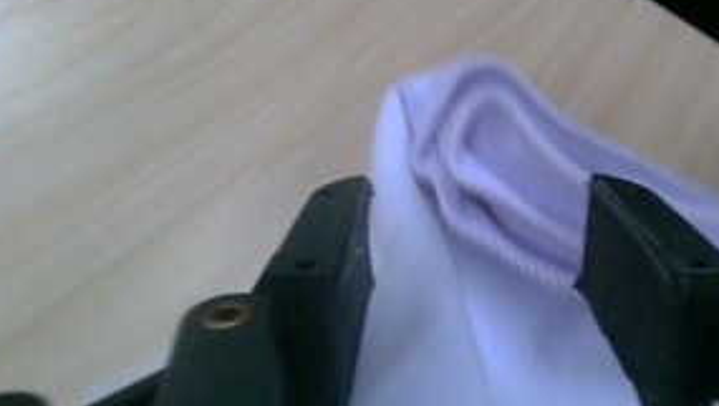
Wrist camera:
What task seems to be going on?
The gripper seems to be picking up or folding a pale purple cloth on a wood-look surface.
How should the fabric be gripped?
Pinch a raised fold gently between the jaws and lift slowly so it doesn't slip or snag.
is the spot seen at x=498, y=195 behind pixel x=558, y=142 depth-wise
Write 1 for yes and 0 for no.
0
What is the direct line distance between pixel x=263, y=253 and the spot seen at x=498, y=195?
Roughly 96 mm
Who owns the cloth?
Can't tell from the photo.
